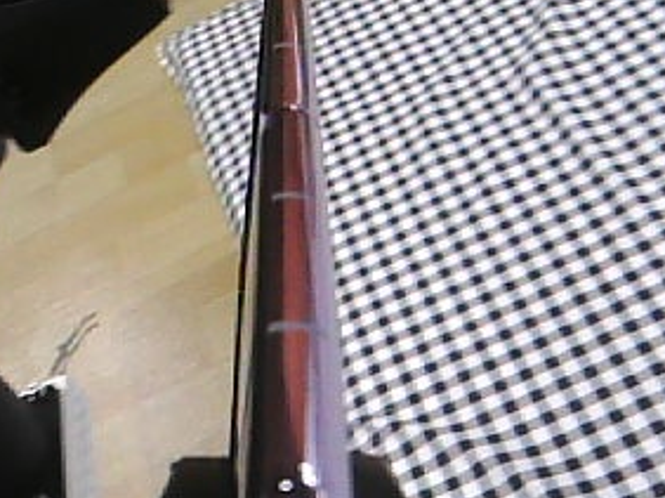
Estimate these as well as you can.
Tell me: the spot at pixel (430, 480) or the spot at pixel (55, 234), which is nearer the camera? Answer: the spot at pixel (430, 480)
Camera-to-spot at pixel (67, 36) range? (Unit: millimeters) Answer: The camera is 410 mm from the spot at pixel (67, 36).
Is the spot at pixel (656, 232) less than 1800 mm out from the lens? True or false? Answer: True
